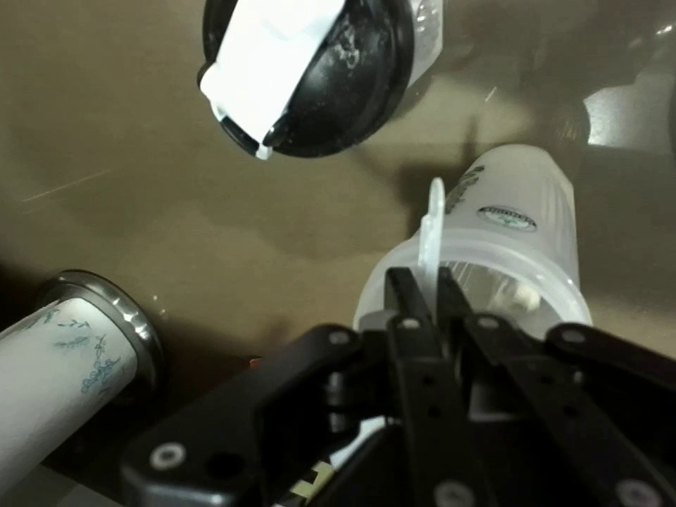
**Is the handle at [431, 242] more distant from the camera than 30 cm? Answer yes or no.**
No.

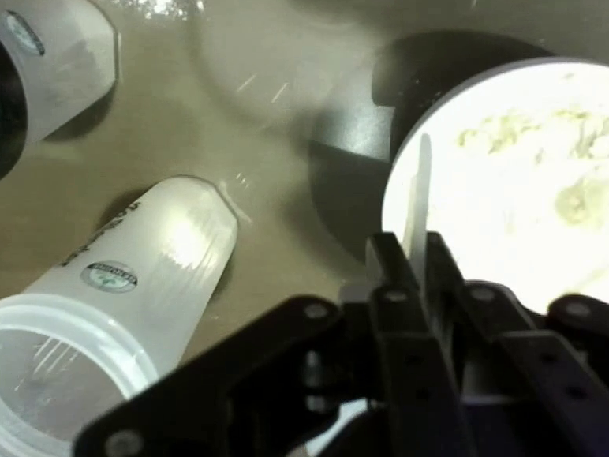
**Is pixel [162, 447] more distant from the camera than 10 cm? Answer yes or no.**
No.

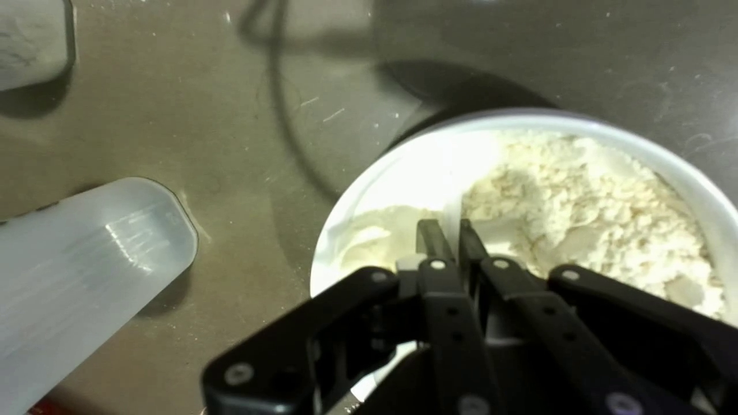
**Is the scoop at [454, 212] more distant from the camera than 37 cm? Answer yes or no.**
No.

